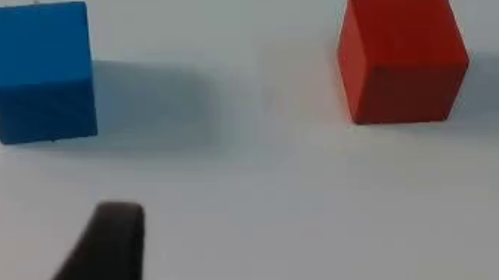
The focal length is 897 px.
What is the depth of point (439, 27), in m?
0.446
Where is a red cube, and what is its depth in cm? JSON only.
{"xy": [402, 55], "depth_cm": 43.4}
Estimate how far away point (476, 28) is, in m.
0.513
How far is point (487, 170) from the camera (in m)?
0.452
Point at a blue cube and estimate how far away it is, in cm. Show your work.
Pixel: (40, 70)
Opposite edges: (33, 5), (46, 140)
Span in the image = sqrt((46 - 33)^2 + (140 - 5)^2) = 136 px
Actual span ≈ 6.9 cm
Depth = focal length * actual span / span in the image = 897 * 6.9 / 136 = 45.5 cm
